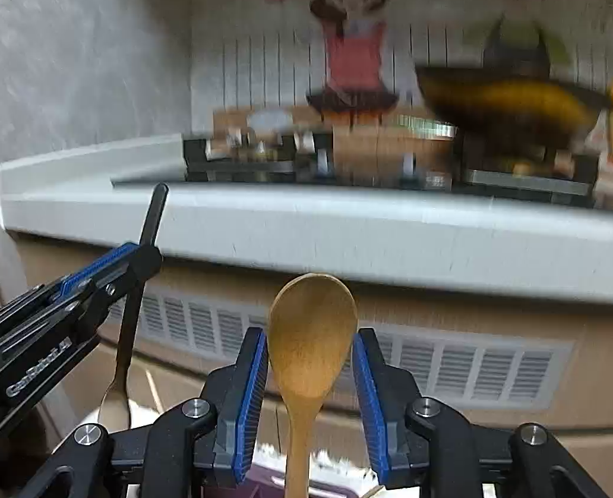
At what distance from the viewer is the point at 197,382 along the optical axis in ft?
1.415

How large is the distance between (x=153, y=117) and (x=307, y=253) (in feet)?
2.357

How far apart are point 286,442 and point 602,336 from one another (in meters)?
0.368

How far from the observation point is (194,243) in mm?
323

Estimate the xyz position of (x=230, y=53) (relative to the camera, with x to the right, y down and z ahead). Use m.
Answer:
(-0.202, -0.512, 0.852)

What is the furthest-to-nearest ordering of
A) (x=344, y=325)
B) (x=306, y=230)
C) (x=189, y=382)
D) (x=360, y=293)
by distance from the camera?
(x=189, y=382), (x=360, y=293), (x=306, y=230), (x=344, y=325)

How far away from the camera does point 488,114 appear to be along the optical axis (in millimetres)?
401

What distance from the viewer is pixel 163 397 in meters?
0.463

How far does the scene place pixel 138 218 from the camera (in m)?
0.337

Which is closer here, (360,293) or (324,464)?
(360,293)

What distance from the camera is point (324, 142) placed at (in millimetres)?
678

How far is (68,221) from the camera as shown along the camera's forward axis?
1.259 feet

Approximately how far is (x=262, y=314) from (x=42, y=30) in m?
0.649

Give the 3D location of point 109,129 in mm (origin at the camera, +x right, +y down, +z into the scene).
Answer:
(-425, -255, 678)

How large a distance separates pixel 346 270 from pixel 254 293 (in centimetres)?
10.7

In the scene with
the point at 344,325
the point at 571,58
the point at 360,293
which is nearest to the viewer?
the point at 344,325

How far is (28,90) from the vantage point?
465mm

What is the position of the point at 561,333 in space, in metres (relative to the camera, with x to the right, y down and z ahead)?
(0.220, 0.074, 0.256)

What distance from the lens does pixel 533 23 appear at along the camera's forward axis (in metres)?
0.588

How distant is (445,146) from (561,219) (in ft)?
1.865

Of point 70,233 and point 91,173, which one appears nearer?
point 70,233

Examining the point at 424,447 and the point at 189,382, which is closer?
the point at 424,447

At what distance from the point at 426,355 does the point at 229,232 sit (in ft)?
0.666
